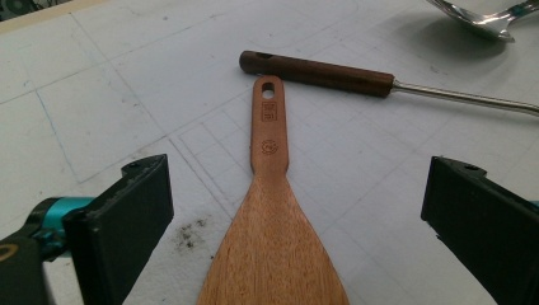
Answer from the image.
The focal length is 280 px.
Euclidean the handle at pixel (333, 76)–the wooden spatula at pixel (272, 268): 6 in
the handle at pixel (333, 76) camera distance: 9 in
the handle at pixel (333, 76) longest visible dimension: 5 in
